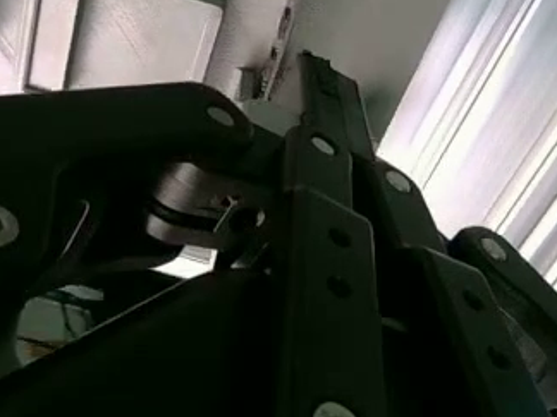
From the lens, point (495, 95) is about 25.7cm away.
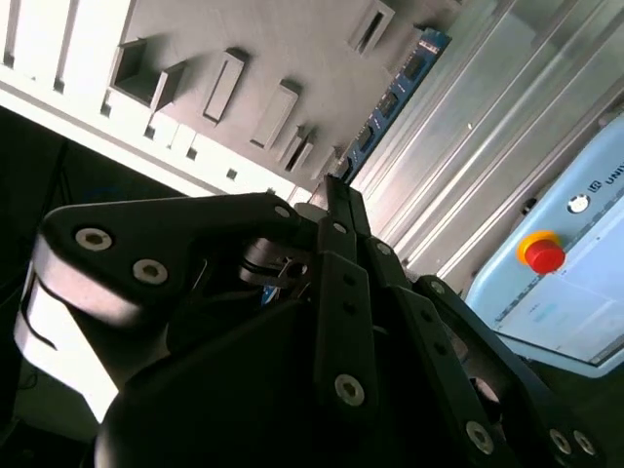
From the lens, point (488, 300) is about 37.3cm away.
